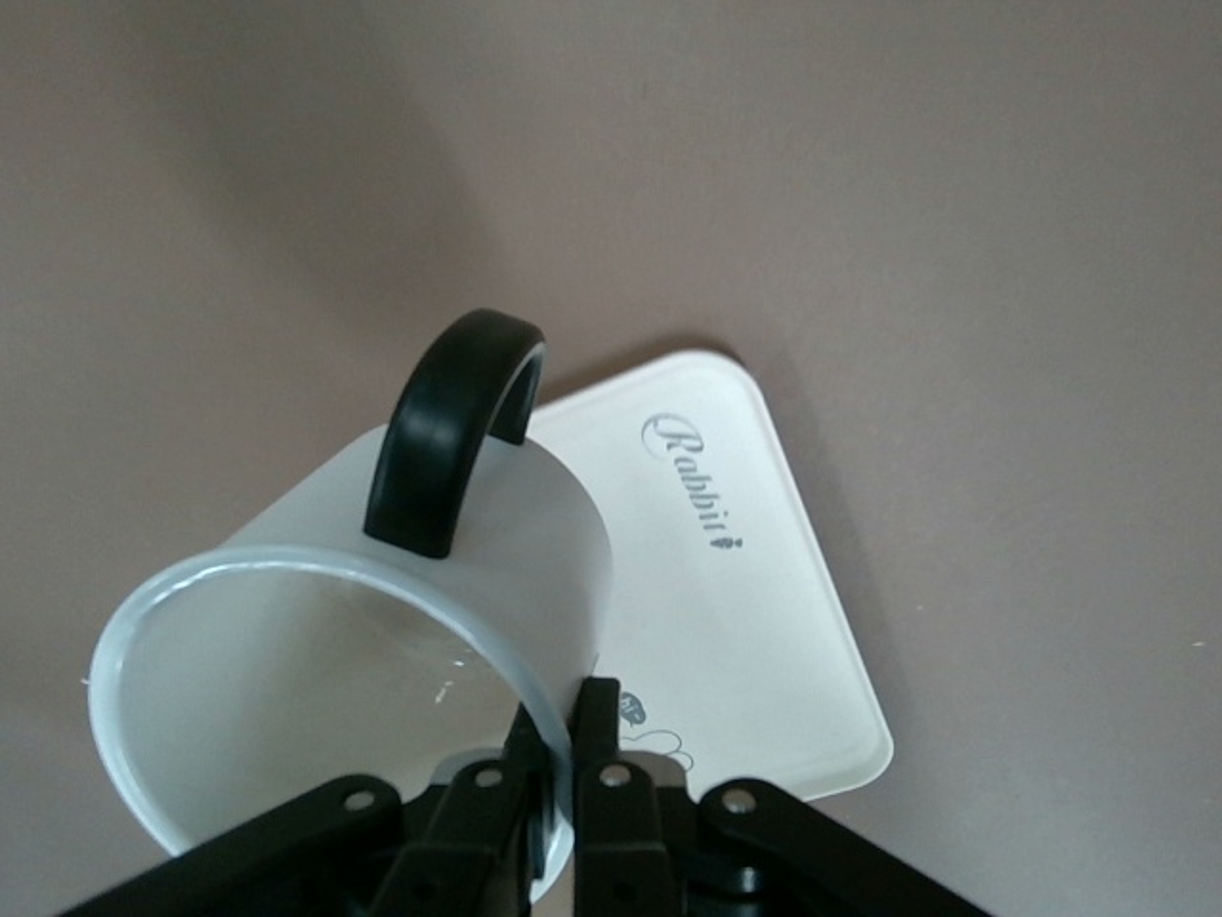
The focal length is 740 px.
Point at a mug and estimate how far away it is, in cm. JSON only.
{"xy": [371, 631], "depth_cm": 20.6}
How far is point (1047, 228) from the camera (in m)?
0.323
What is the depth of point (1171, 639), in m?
0.418
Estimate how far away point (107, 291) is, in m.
0.354
